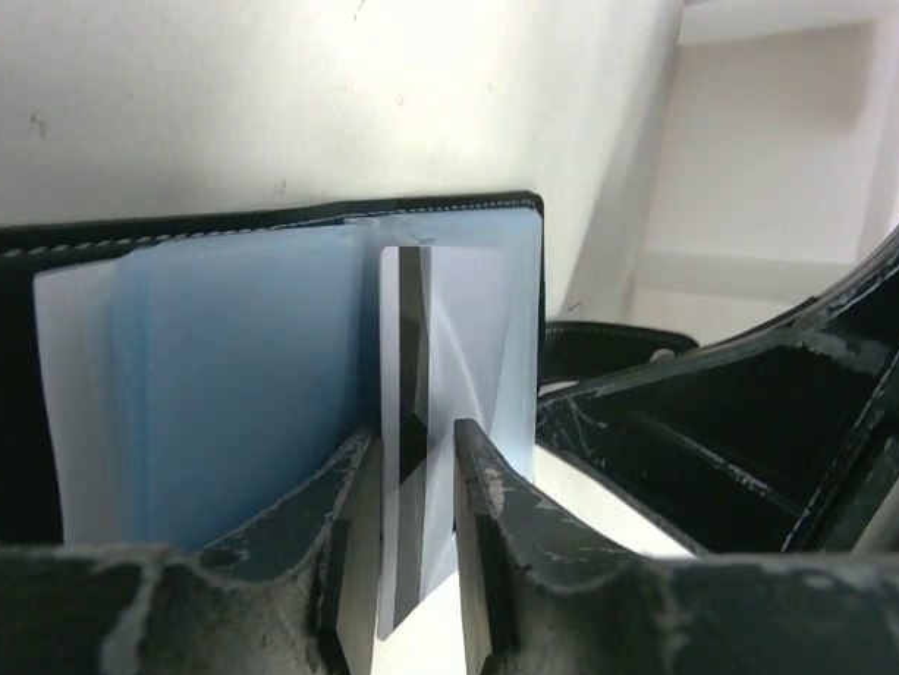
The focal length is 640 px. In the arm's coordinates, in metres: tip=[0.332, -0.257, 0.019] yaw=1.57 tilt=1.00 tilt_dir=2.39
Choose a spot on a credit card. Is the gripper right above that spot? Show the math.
Credit card: pixel (402, 369)
Where the gripper would land: (416, 433)
Offset right in the image ≈ -0.007 m
Offset up in the image ≈ 0.018 m
Image right, in the arm's axes = (cos(yaw), sin(yaw)) = (cos(1.57), sin(1.57)) = (0.001, 1.000)
Image up, in the arm's axes = (-sin(yaw), cos(yaw)) = (-1.000, 0.001)
Move = offset right · image right + offset up · image up = -0.007 · (0.001, 1.000) + 0.018 · (-1.000, 0.001) = (-0.018, -0.007) m
Target = tip + move = (0.332, -0.257) + (-0.018, -0.007) = (0.314, -0.264) m
Length of the move = √((-0.018)² + (-0.007)²) = 0.019 m
Lined up (within 0.02 m)? 0.019 < 0.02, so yes
